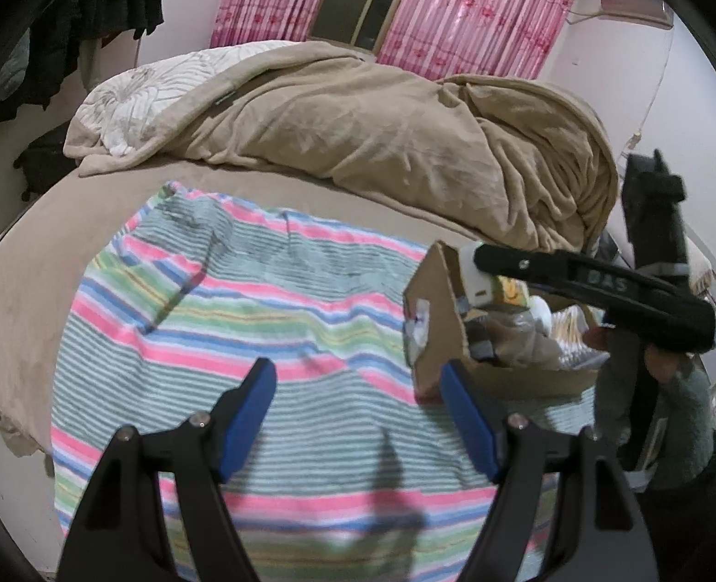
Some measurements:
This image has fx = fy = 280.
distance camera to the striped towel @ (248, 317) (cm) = 21.1
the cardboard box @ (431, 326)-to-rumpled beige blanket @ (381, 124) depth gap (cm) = 17.7
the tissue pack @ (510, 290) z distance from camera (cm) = 17.9
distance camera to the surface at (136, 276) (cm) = 16.7
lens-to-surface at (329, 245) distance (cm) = 28.8
